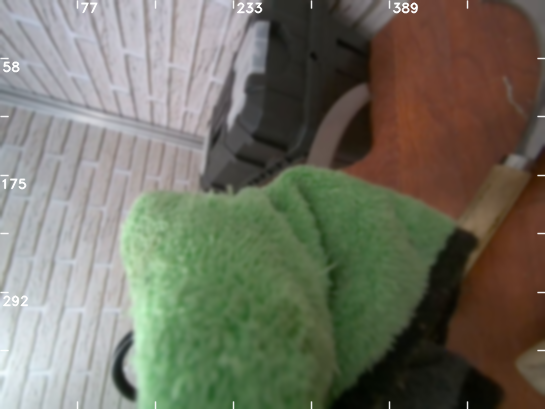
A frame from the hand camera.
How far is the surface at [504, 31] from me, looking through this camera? 8.7 inches
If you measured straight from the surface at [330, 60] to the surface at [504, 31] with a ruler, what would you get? 6.0 inches
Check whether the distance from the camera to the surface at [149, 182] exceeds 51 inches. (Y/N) N
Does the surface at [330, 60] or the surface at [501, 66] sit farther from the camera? the surface at [330, 60]
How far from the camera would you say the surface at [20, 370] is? 19.4 inches
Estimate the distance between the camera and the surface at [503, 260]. 7.9 inches
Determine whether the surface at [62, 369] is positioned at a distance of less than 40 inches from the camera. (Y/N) Y
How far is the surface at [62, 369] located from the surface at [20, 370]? 3.5 inches
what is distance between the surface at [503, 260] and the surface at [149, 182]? 30.3 inches
